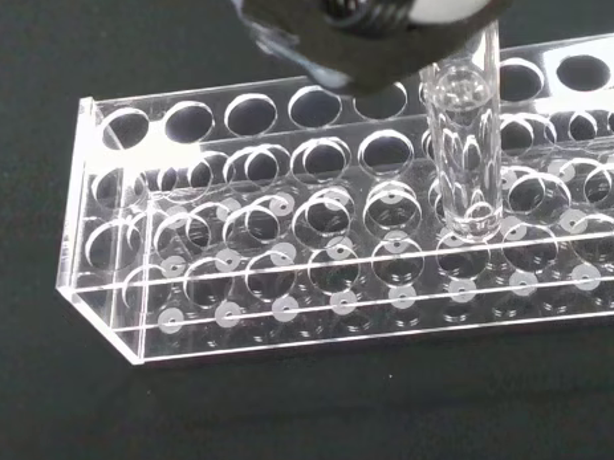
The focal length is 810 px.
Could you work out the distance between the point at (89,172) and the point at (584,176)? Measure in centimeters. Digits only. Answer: 18.2
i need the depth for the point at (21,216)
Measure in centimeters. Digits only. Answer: 37.5
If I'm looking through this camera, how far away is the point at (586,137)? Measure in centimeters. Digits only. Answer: 32.8
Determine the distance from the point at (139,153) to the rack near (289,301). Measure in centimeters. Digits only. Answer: 8.2
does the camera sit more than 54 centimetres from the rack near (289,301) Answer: Nope.
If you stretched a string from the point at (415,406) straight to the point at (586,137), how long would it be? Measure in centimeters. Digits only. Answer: 12.9
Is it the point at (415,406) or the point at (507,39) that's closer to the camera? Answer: point at (415,406)
